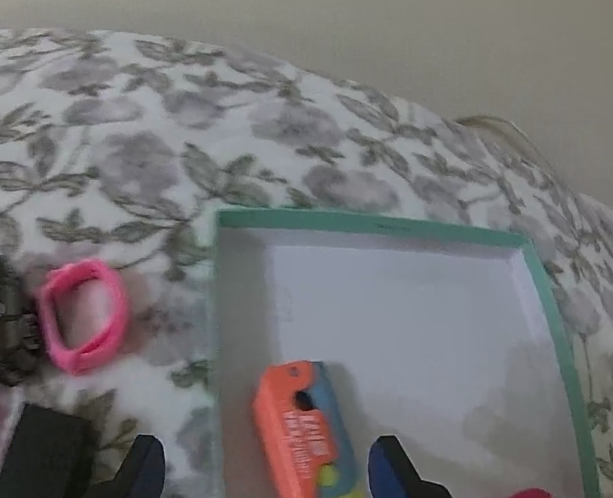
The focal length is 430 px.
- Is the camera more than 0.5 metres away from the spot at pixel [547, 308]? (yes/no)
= No
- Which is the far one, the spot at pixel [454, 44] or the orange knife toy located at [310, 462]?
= spot at pixel [454, 44]
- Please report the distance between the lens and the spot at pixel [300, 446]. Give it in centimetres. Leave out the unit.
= 17.7
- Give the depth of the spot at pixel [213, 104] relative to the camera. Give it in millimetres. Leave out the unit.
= 339
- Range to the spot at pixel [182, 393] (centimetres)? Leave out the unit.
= 20.2
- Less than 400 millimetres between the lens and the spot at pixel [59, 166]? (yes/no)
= Yes
